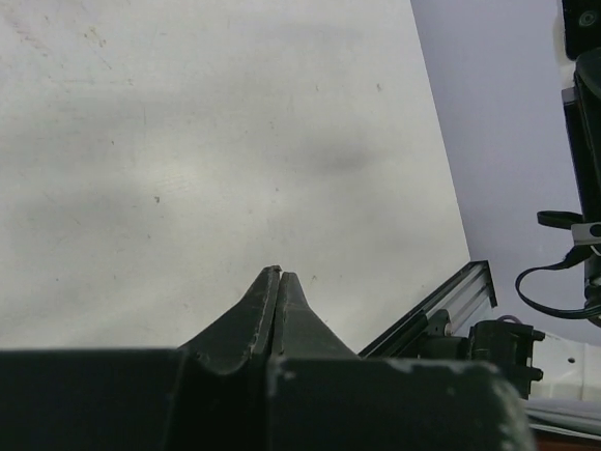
| camera-nearest of the spot at (395, 435) and the spot at (483, 354) | The spot at (395, 435). |
| straight-line distance the spot at (435, 228) to the spot at (581, 15) | 46 cm. |
| the spot at (435, 228) depth value | 66 cm. |
| the spot at (41, 58) depth from viewpoint | 27 cm. |
| closer: the spot at (7, 87) or the spot at (600, 318) | The spot at (7, 87). |
| depth of the spot at (581, 15) | 22 cm. |
| the spot at (395, 435) to the spot at (600, 318) straight line | 34 cm. |
